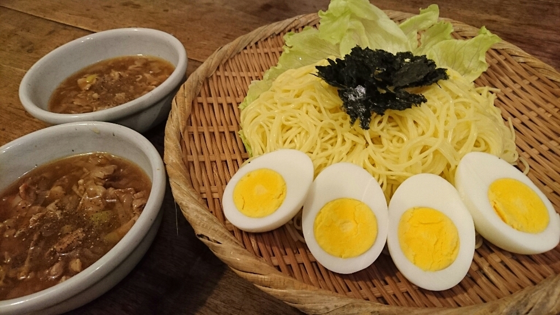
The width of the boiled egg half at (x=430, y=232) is 4cm.
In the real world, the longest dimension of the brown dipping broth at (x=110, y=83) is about 9cm.
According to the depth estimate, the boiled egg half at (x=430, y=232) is 20cm from the camera.
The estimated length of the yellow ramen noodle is 17cm.
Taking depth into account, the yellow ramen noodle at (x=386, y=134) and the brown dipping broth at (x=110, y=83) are 20cm apart.
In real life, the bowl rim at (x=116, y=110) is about 11cm long.
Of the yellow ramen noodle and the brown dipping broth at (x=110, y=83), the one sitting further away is the brown dipping broth.
